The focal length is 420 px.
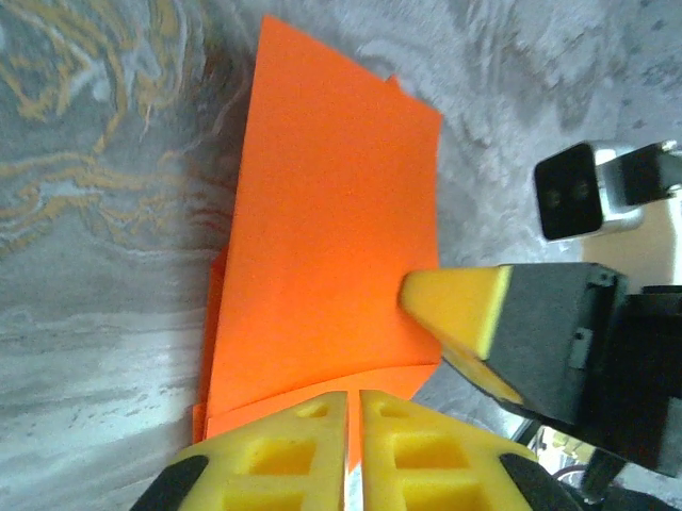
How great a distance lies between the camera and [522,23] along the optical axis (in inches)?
9.28

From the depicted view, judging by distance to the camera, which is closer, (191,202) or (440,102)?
(191,202)

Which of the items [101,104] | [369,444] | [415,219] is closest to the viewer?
[369,444]

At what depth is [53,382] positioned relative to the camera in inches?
3.56

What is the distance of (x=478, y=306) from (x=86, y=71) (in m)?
0.129

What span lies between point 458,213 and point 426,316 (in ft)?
0.282

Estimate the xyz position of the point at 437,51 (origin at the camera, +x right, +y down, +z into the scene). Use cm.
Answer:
(3.9, -8.7, 17.7)

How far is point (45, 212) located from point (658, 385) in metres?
0.178

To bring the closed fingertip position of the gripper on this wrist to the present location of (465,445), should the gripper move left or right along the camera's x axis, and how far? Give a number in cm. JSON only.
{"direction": "right", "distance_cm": 1.8}

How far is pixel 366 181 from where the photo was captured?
0.145 meters

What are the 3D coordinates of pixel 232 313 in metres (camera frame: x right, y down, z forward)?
(-0.031, 0.016, 0.114)

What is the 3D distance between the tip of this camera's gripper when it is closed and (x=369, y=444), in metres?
0.027

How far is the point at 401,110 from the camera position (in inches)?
6.06

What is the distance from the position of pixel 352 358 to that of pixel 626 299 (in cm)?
10.8

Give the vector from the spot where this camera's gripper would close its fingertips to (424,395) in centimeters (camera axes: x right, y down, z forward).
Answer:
(4.2, 4.3, 14.0)

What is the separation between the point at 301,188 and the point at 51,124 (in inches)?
2.43

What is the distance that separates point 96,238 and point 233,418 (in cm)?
6.3

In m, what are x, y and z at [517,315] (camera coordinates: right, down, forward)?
(0.059, 0.021, 0.144)

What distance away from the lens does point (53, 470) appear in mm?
94

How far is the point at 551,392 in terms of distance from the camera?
14.4cm

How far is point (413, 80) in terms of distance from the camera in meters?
0.168

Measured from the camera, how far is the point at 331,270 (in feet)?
0.453

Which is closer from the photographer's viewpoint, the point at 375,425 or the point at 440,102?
the point at 375,425

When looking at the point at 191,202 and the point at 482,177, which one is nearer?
the point at 191,202

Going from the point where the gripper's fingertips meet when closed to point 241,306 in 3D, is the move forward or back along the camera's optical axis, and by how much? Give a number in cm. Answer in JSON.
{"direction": "forward", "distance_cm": 2.3}

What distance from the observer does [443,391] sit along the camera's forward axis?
0.252 meters

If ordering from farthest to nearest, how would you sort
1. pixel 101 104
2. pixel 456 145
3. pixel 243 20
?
pixel 456 145 → pixel 243 20 → pixel 101 104
